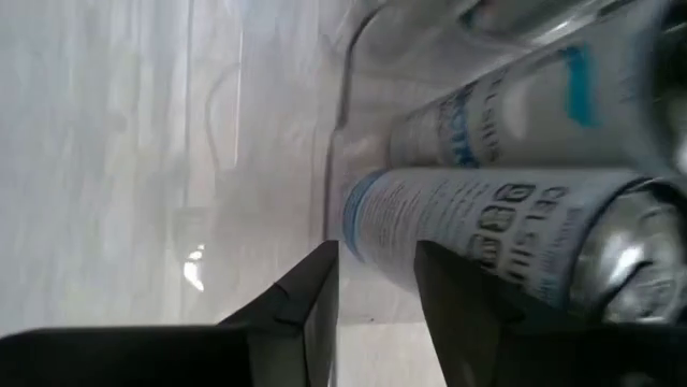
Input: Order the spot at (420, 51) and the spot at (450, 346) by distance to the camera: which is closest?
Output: The spot at (450, 346)
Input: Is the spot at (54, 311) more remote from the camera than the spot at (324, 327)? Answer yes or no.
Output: Yes
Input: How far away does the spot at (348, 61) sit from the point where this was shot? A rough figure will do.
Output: Approximately 0.23 metres
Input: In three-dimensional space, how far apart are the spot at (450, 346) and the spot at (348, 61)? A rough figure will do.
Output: Approximately 0.19 metres
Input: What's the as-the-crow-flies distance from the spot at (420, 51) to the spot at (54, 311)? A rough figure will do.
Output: Approximately 0.27 metres
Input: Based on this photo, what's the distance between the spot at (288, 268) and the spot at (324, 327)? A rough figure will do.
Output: Approximately 0.15 metres
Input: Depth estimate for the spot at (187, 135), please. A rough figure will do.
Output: Approximately 0.20 metres
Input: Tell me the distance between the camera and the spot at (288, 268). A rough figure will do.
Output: Approximately 0.22 metres
